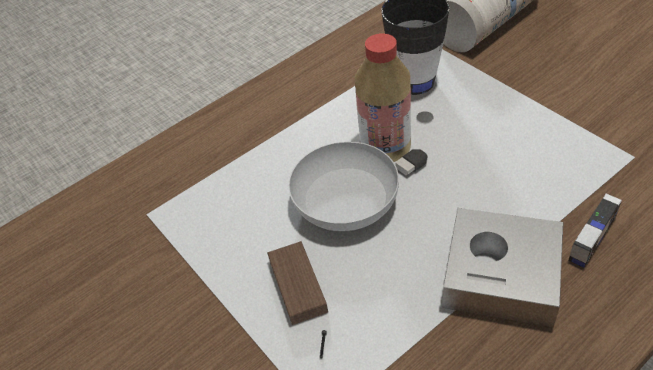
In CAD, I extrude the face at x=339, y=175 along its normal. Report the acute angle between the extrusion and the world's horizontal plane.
90°
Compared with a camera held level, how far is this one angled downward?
47°
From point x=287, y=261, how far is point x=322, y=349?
9 centimetres
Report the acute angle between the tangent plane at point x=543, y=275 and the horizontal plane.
0°
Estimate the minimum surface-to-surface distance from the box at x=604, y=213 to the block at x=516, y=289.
1 centimetre
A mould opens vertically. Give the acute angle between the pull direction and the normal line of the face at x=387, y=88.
61°
